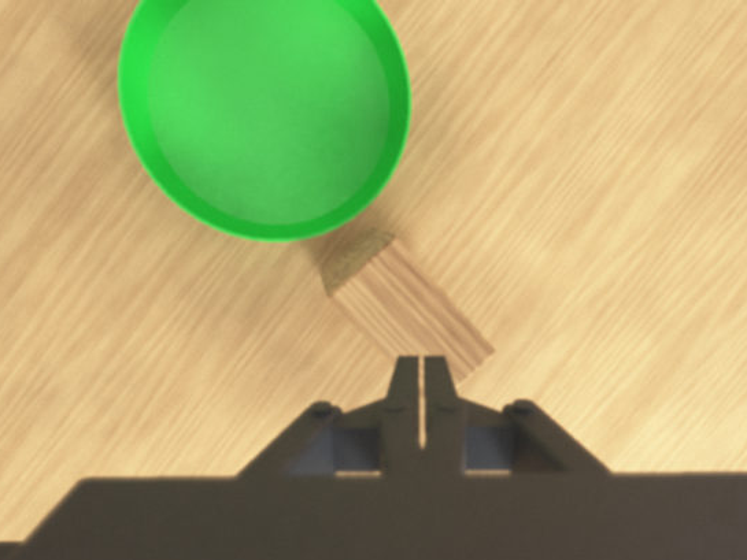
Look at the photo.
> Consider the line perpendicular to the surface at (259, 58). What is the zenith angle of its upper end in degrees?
Approximately 0 deg.
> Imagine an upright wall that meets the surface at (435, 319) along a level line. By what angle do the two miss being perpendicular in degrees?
Approximately 0 deg.
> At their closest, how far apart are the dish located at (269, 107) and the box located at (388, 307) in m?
Approximately 0.009 m.
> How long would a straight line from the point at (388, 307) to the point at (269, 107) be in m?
Approximately 0.103 m.
